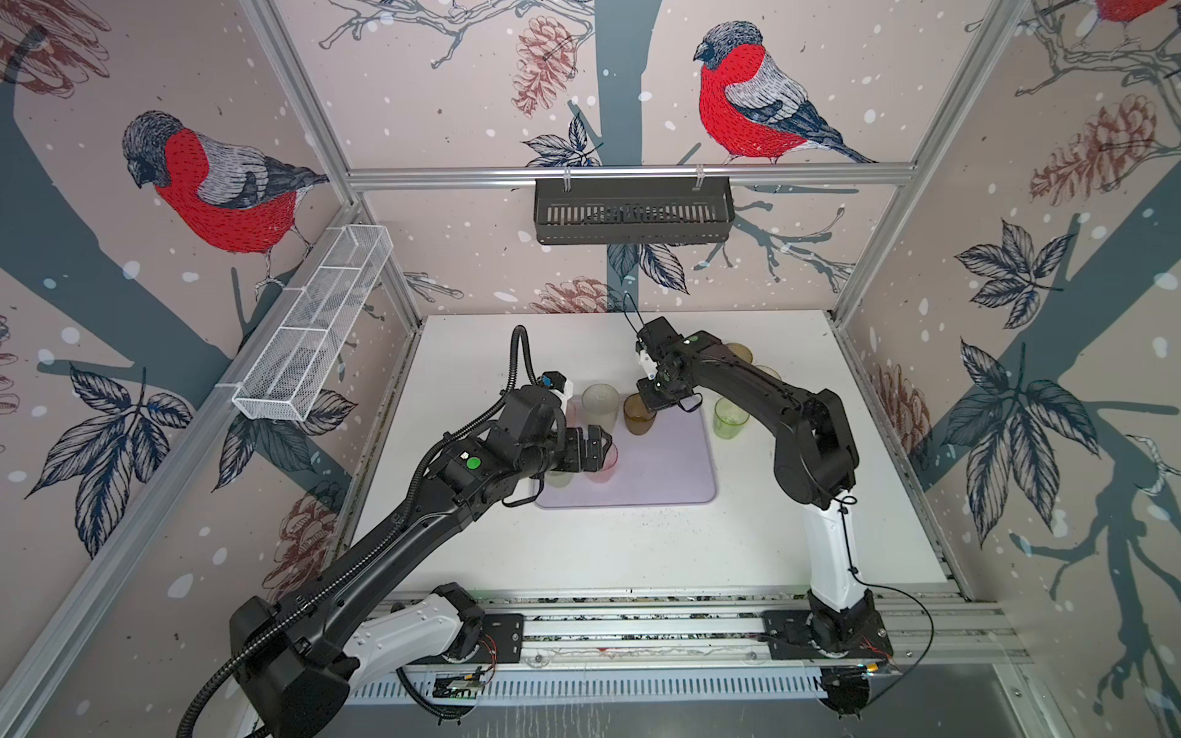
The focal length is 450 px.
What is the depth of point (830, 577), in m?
0.626
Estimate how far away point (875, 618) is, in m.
0.759
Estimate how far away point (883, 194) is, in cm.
99.4
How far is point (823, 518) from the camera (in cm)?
57.9
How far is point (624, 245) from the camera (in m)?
1.119
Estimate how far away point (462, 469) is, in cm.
50.6
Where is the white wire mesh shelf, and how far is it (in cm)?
(283, 381), 71.0 cm
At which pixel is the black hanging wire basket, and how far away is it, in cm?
(565, 214), 94.7 cm
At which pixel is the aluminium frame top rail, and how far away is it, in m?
(355, 171), 0.937 m
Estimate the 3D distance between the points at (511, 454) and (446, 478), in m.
0.078
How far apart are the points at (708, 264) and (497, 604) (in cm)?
90.1
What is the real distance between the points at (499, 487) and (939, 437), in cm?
87.6
